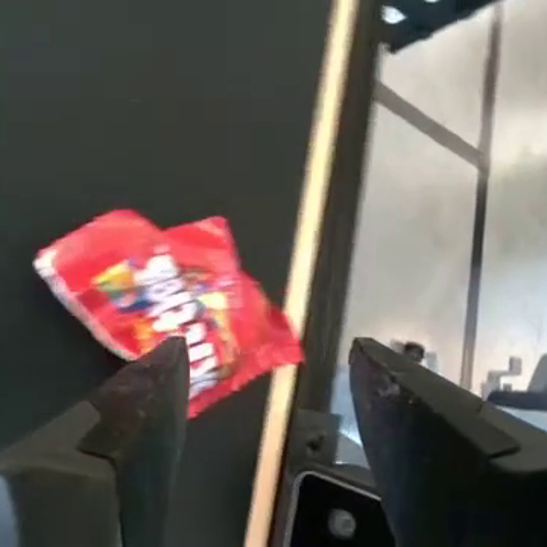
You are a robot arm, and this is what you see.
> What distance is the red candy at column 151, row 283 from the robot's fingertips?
That's about 4.3 cm.
